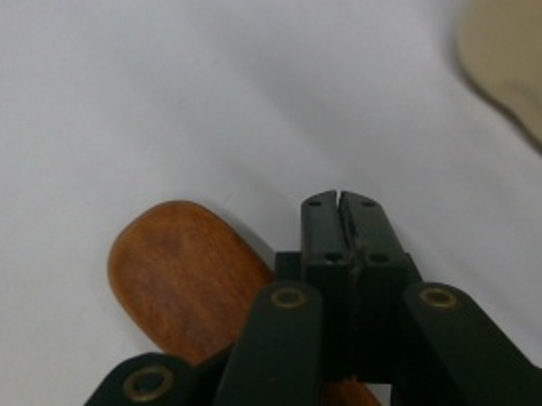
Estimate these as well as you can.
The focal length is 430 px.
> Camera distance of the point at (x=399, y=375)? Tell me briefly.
Approximately 2.9 in.
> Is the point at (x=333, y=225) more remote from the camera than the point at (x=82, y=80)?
no
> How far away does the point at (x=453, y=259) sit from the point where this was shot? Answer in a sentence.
It's about 4.4 in away.
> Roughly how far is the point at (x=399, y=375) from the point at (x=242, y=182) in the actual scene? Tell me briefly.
About 2.5 in apart.
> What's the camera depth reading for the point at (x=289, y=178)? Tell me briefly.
Around 4.6 in.
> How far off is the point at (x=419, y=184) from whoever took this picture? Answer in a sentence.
It's roughly 4.7 in from the lens.
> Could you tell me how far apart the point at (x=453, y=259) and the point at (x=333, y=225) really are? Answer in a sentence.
It's about 1.8 in.
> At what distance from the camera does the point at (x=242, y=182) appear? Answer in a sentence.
The camera is 4.6 in from the point at (x=242, y=182).
